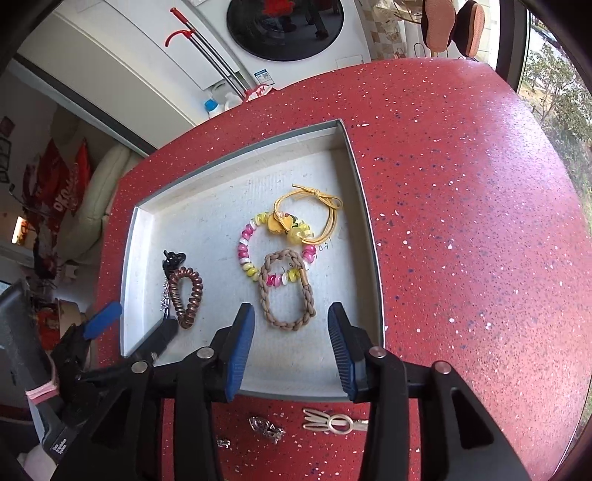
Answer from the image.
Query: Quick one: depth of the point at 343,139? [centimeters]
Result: 18.2 centimeters.
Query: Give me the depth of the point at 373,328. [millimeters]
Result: 145 millimeters.
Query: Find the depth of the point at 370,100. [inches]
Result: 7.8 inches.
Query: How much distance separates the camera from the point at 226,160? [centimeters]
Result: 21.0 centimeters.
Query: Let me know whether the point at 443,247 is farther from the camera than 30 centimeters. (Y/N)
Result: N.
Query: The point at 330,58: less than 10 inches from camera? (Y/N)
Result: N.
